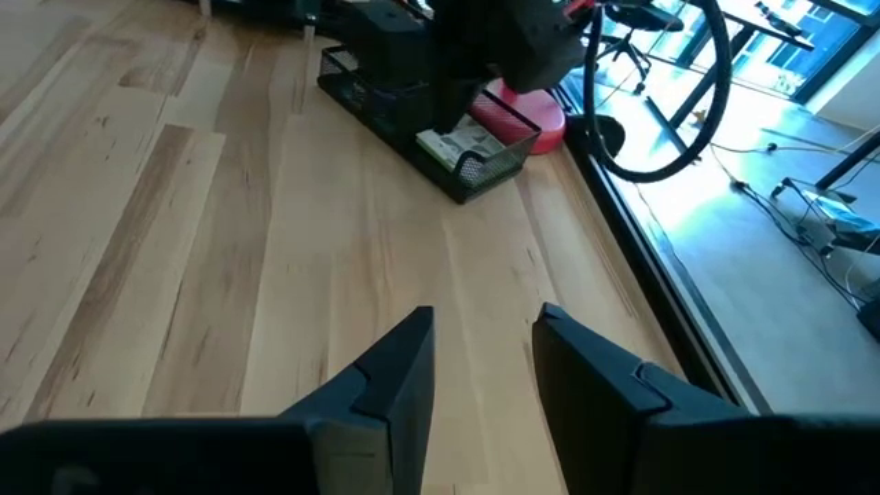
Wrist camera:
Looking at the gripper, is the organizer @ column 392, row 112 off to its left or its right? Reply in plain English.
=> The organizer @ column 392, row 112 is positioned to the gripper's left.
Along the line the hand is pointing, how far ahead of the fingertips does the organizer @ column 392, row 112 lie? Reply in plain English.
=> The approach depth from the fingertips to the organizer @ column 392, row 112 is about 320 millimetres.
